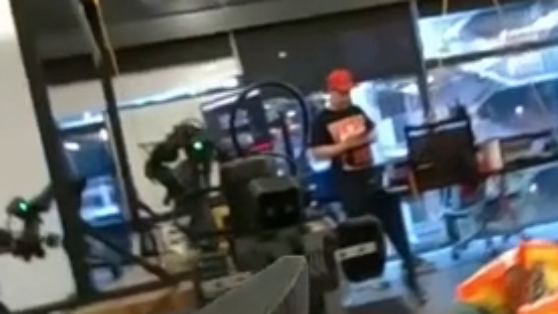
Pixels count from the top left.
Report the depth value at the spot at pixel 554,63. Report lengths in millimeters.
about 4527 millimeters
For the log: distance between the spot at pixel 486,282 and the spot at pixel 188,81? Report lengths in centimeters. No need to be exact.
about 407 centimeters
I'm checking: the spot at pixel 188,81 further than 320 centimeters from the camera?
yes
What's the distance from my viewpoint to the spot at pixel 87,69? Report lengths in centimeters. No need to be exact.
about 420 centimeters
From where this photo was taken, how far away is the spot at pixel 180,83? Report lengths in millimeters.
about 4619 millimeters
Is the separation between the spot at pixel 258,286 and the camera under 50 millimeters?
no
